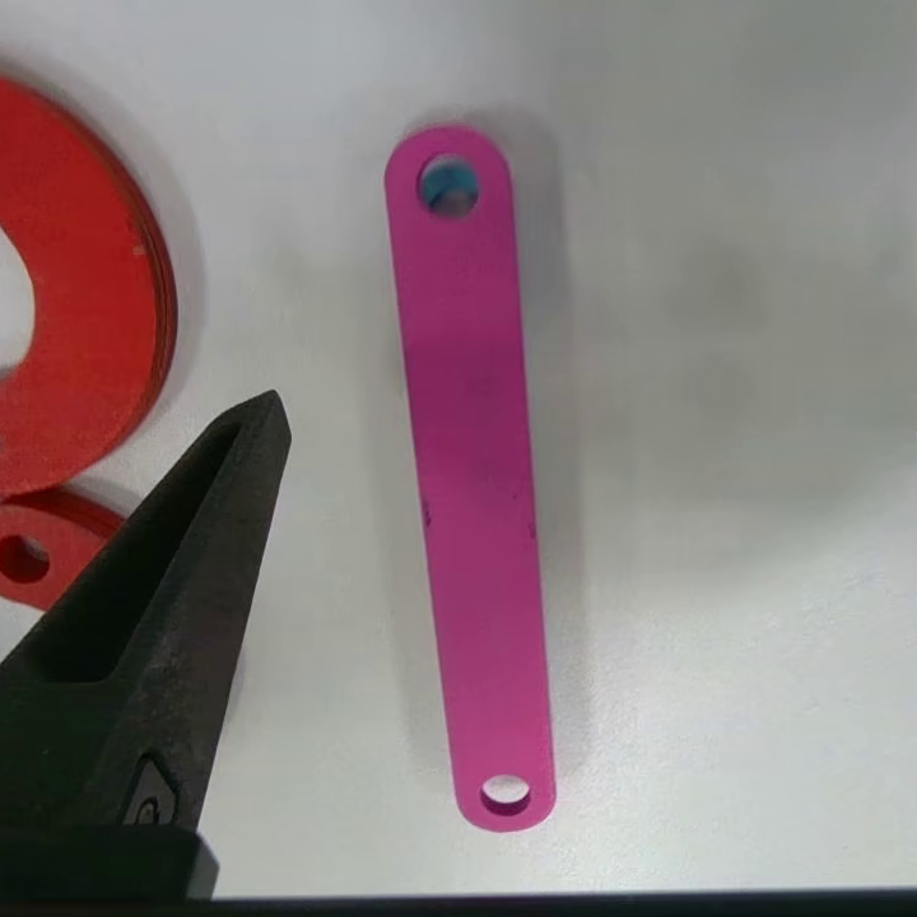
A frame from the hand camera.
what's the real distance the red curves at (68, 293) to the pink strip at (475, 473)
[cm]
7.2 centimeters

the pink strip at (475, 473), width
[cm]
2.0 centimeters

